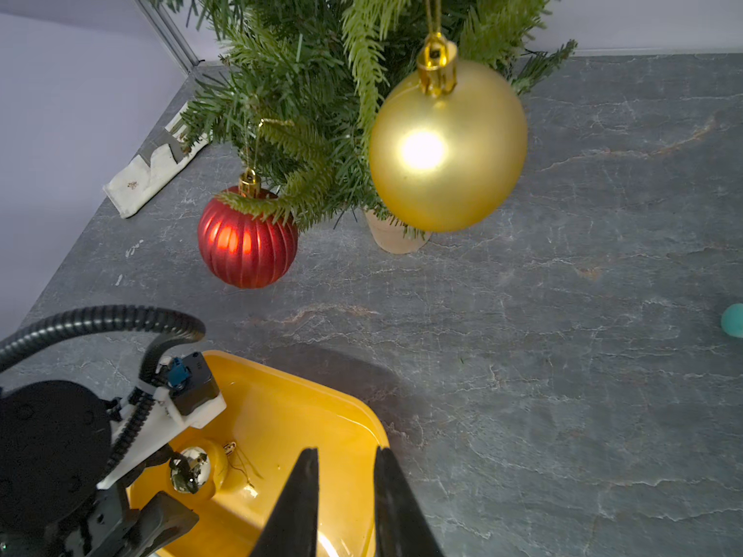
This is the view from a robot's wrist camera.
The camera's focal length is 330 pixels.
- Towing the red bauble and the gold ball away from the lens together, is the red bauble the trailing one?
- no
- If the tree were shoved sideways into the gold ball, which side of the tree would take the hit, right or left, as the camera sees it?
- right
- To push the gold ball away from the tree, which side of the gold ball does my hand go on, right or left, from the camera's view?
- left
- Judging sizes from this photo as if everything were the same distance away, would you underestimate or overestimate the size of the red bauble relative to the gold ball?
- underestimate
